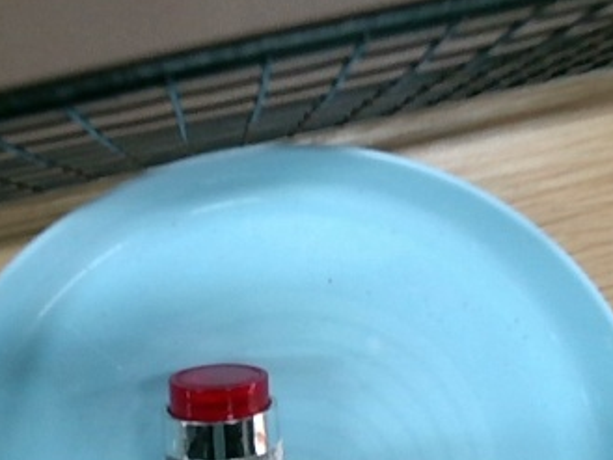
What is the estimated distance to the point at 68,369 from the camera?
175 mm

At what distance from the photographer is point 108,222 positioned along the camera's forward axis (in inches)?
6.61

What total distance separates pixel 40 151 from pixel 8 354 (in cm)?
6.6

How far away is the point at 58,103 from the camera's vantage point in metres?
0.093

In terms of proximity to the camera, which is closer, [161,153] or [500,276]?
[161,153]

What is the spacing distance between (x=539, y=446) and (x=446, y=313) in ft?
0.150

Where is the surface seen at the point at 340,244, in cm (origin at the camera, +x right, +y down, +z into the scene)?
(0.8, 0.4, 18.5)

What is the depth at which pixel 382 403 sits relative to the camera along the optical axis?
0.188 metres

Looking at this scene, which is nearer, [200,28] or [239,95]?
[239,95]

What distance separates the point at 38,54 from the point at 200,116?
0.227 metres

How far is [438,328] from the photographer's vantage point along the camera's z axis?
0.190 metres

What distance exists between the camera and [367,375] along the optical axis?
0.187m

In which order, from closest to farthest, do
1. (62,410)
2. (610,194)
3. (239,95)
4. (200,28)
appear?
(239,95)
(62,410)
(610,194)
(200,28)

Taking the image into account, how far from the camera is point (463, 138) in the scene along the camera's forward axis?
20.3cm

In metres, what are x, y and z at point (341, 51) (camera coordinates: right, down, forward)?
(0.005, -0.025, 0.102)

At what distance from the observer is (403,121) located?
20.0 centimetres

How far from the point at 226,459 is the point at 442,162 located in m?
0.098

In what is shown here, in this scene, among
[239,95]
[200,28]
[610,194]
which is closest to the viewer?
[239,95]

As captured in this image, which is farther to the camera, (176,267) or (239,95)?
(176,267)

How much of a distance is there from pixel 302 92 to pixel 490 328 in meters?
0.094

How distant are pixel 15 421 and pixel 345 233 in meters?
0.095

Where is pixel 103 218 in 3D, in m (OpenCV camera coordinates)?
(-0.047, -0.003, 0.167)

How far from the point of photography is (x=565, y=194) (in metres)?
0.208
